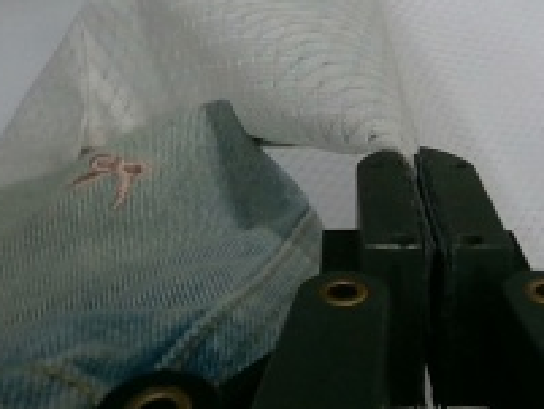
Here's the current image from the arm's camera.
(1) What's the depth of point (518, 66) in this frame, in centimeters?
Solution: 32.9
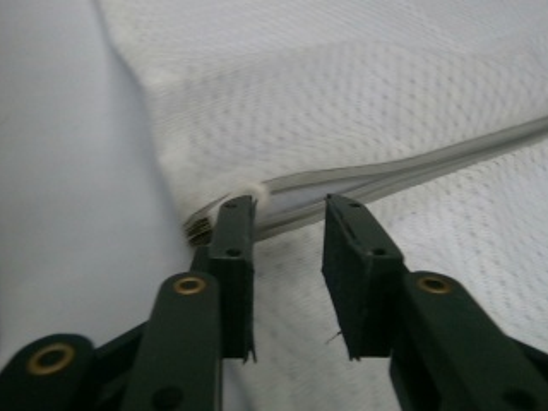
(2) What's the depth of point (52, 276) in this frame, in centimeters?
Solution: 11.7
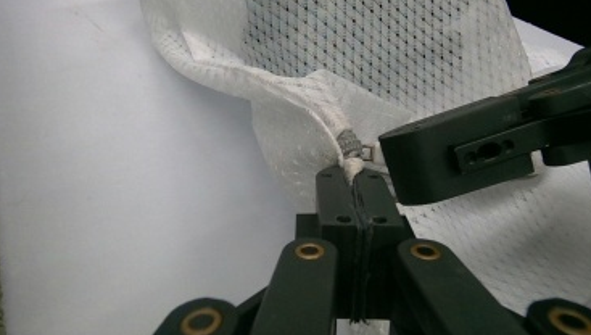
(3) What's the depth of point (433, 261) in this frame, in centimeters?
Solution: 6.5
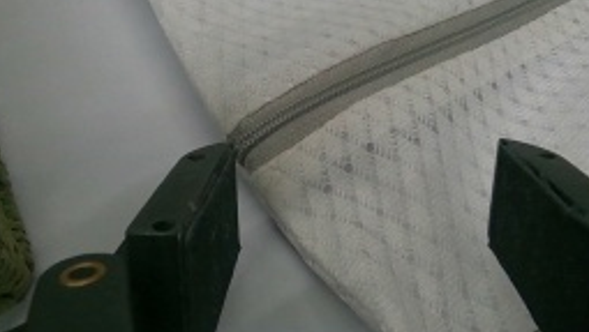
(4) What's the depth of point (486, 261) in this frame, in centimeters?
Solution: 9.8
